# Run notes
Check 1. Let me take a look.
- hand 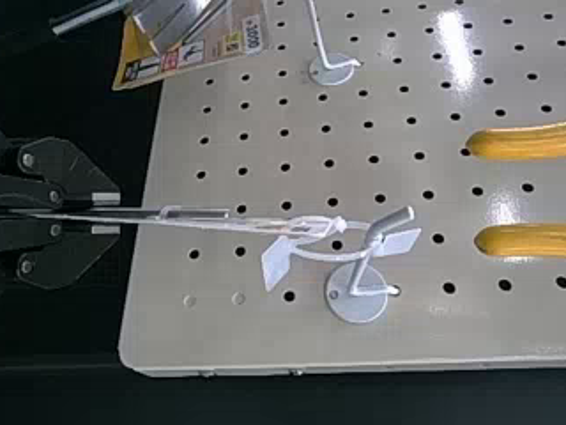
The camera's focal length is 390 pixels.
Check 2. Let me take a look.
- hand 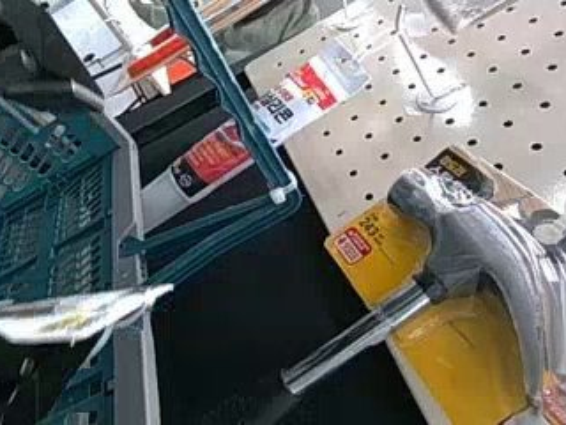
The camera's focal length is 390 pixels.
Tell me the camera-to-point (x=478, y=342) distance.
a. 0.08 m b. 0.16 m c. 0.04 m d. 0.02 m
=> b.
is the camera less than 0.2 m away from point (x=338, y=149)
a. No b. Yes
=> a.
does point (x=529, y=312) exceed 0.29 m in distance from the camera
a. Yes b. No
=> b.
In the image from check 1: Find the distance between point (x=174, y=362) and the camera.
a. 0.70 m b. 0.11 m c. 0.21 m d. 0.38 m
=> c.
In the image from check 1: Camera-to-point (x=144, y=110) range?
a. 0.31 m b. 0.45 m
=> a.
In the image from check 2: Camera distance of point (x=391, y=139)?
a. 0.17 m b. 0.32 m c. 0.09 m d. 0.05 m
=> b.
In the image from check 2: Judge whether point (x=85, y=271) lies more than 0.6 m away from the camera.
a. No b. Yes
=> a.
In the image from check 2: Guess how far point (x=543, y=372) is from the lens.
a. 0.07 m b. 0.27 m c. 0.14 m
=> c.
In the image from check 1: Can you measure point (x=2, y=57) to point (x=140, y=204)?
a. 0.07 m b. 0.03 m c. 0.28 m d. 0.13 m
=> d.
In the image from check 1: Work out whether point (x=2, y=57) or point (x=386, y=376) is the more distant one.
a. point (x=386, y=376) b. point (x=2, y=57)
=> b.
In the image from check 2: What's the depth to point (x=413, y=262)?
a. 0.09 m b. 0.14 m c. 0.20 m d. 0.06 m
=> c.
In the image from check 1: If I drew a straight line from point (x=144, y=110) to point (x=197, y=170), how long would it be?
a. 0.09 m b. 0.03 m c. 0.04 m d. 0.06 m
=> a.
